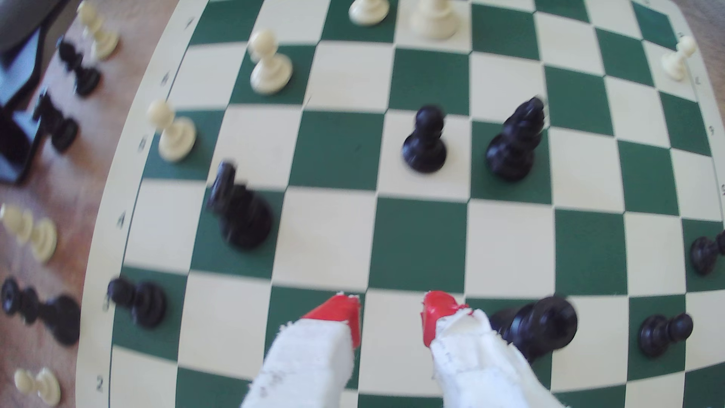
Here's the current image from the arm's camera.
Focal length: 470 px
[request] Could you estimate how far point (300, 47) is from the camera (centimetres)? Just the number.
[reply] 21.4
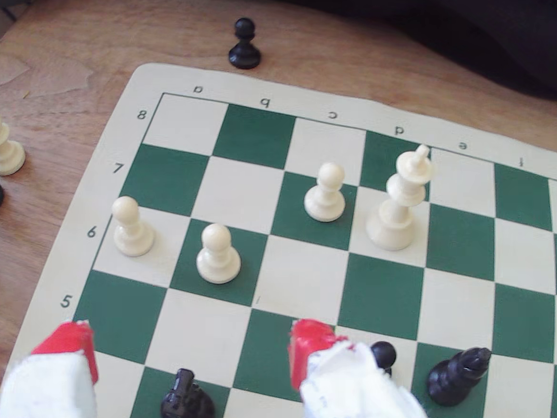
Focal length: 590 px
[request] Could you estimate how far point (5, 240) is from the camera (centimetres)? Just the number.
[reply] 26.0
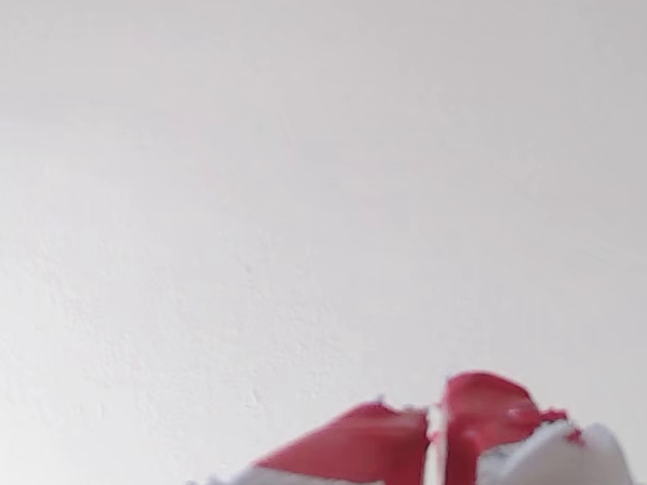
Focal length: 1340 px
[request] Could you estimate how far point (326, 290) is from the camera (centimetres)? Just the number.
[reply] 76.9
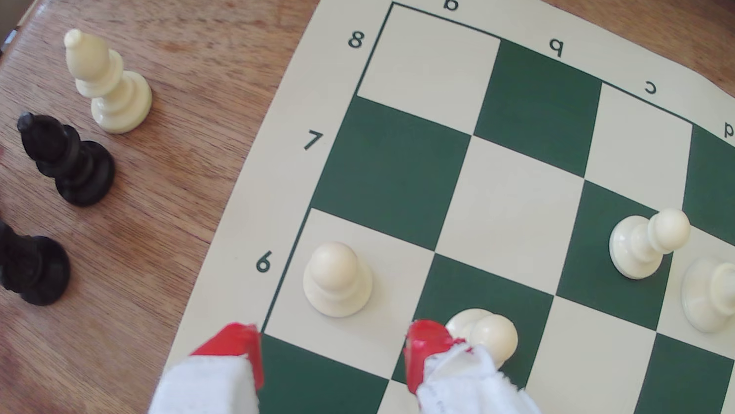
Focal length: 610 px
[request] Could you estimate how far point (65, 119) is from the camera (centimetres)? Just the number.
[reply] 18.0
